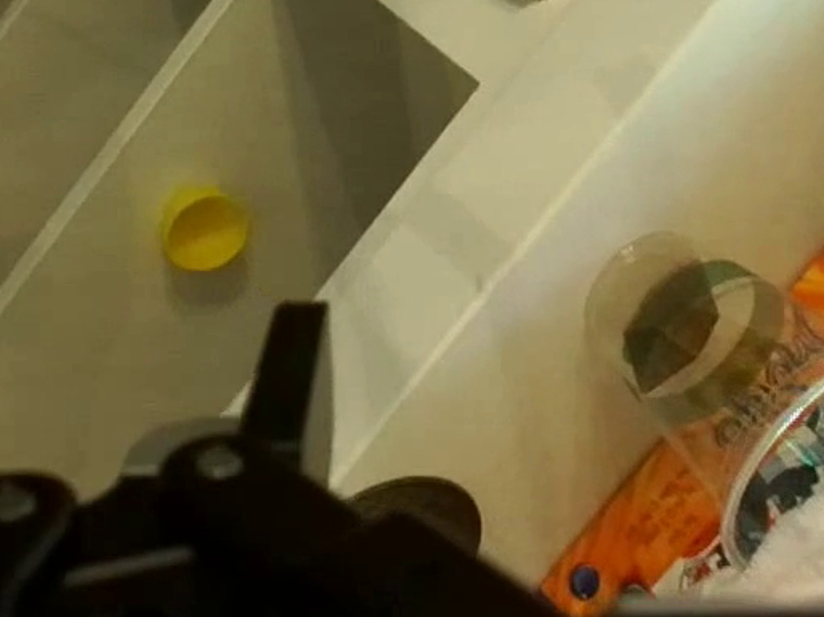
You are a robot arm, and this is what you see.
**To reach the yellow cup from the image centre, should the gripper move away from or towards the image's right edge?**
away from

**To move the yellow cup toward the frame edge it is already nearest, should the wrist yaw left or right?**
right

